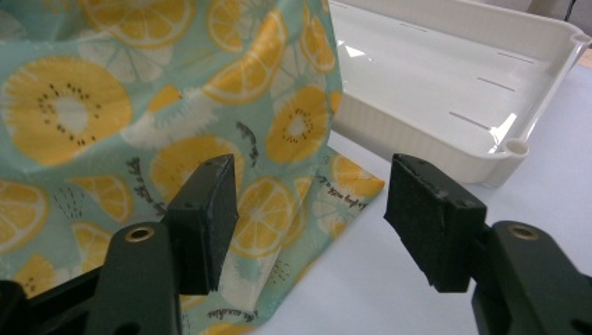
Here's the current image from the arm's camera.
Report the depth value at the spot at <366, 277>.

195 millimeters

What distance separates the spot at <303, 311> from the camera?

185 millimeters

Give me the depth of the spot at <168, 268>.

55 millimeters

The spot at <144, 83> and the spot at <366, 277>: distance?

167 millimeters

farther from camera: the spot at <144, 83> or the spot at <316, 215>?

the spot at <316, 215>

